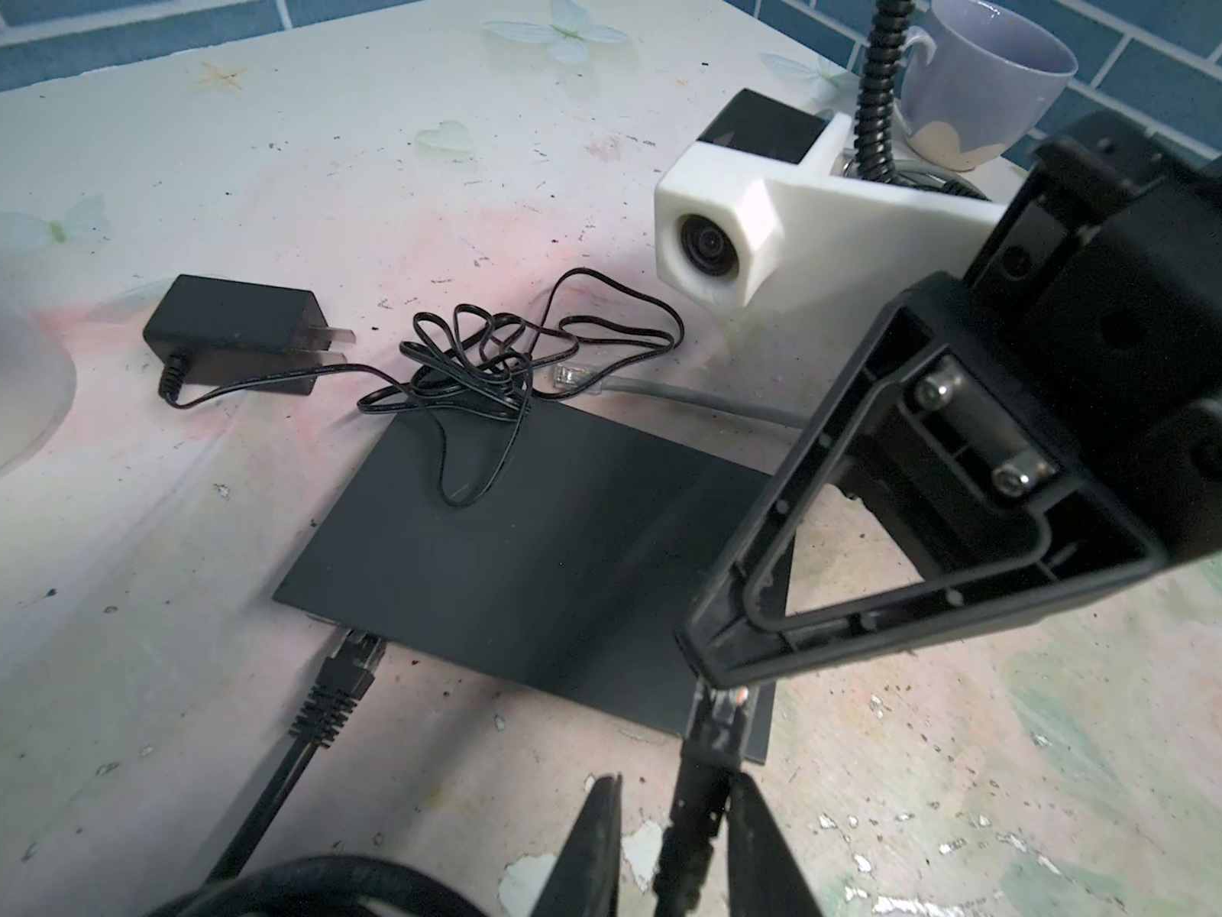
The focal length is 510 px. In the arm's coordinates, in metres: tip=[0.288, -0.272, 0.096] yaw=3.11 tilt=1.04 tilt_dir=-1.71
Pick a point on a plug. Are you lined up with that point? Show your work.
Plug: pixel (722, 711)
Spot straight below the gripper: (664, 798)
Error right in the picture ≈ 0.009 m
Error up in the picture ≈ 0.011 m
Picture right, in the arm's axes = (cos(yaw), sin(yaw)) = (cos(3.11), sin(3.11)) = (-1.000, 0.032)
Picture up, in the arm's axes = (-sin(yaw), cos(yaw)) = (-0.032, -1.000)
Move = error right × picture right + error up × picture up = 0.009 × (-1.000, 0.032) + 0.011 × (-0.032, -1.000) = (-0.009, -0.011) m
Goal = tip + move = (0.288, -0.272) + (-0.009, -0.011) = (0.279, -0.283) m
Length of the move = √((-0.009)² + (-0.011)²) = 0.014 m
Lined up (within 0.02 m)? 0.014 < 0.02, so yes
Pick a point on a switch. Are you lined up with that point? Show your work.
Switch: pixel (525, 556)
Spot straight below the gripper: (664, 798)
Error right in the picture ≈ -0.036 m
Error up in the picture ≈ 0.073 m
Picture right, in the arm's axes = (cos(yaw), sin(yaw)) = (cos(3.11), sin(3.11)) = (-1.000, 0.032)
Picture up, in the arm's axes = (-sin(yaw), cos(yaw)) = (-0.032, -1.000)
Move = error right × picture right + error up × picture up = -0.036 × (-1.000, 0.032) + 0.073 × (-0.032, -1.000) = (0.034, -0.074) m
Goal = tip + move = (0.288, -0.272) + (0.034, -0.074) = (0.322, -0.346) m
Length of the move = √(0.034² + (-0.074)²) = 0.081 m
Lined up (within 0.02 m)? 0.081 ≥ 0.02, so no
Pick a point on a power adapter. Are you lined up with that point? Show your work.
Power adapter: pixel (231, 325)
Spot straight below the gripper: (664, 798)
Error right in the picture ≈ -0.159 m
Error up in the picture ≈ 0.154 m
Picture right, in the arm's axes = (cos(yaw), sin(yaw)) = (cos(3.11), sin(3.11)) = (-1.000, 0.032)
Picture up, in the arm's axes = (-sin(yaw), cos(yaw)) = (-0.032, -1.000)
Move = error right × picture right + error up × picture up = -0.159 × (-1.000, 0.032) + 0.154 × (-0.032, -1.000) = (0.154, -0.159) m
Goal = tip + move = (0.288, -0.272) + (0.154, -0.159) = (0.442, -0.431) m
Length of the move = √(0.154² + (-0.159)²) = 0.221 m
Lined up (within 0.02 m)? 0.221 ≥ 0.02, so no
